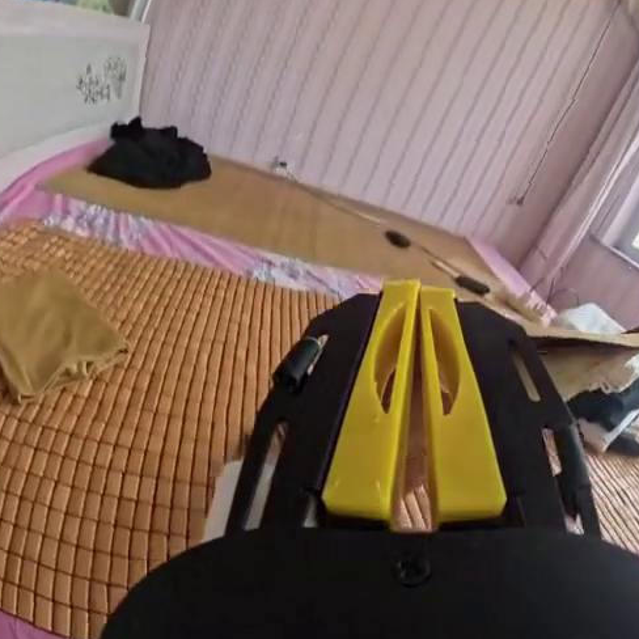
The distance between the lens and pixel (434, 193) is 7.3 ft.
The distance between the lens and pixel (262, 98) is 6.2 ft.
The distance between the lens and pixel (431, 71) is 5.8 ft.
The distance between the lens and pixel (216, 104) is 6.2 ft.
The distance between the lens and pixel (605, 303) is 6.3 ft.
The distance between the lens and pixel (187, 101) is 6.1 ft.
